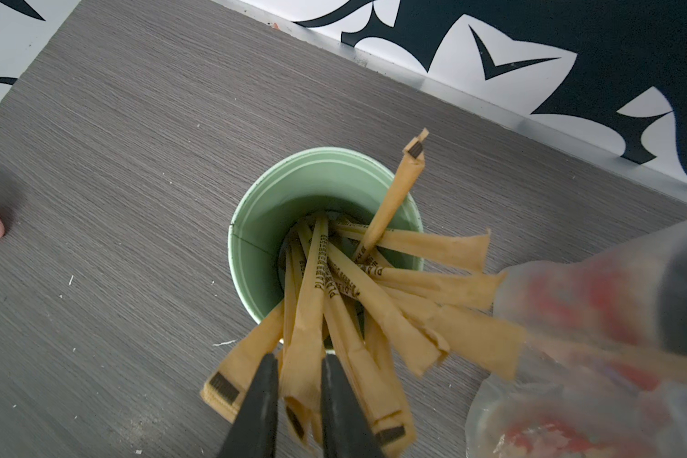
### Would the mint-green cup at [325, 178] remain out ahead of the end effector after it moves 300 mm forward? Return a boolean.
false

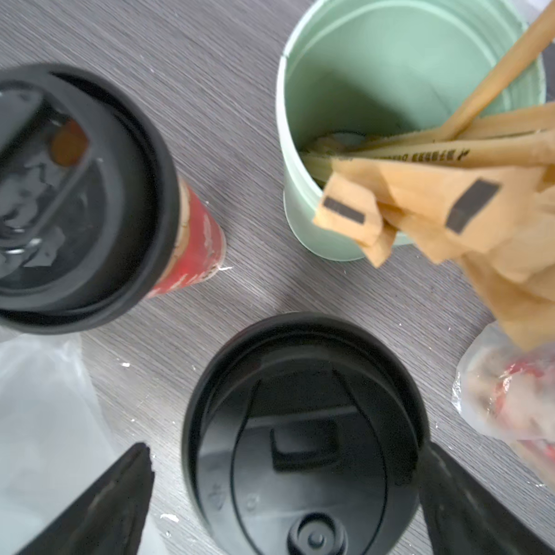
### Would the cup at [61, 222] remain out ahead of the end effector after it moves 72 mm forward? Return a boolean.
false

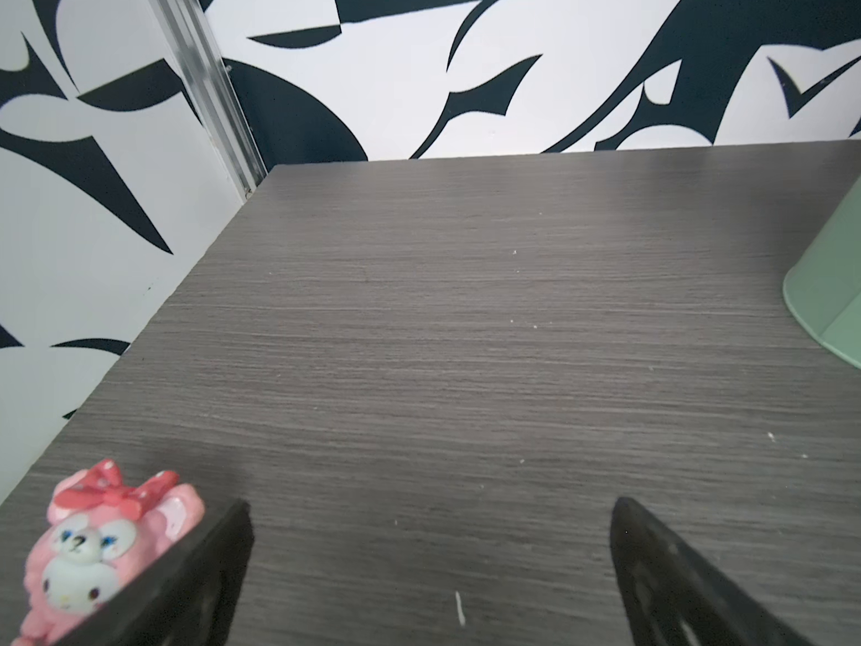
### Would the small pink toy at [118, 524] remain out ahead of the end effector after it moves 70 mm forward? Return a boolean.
false

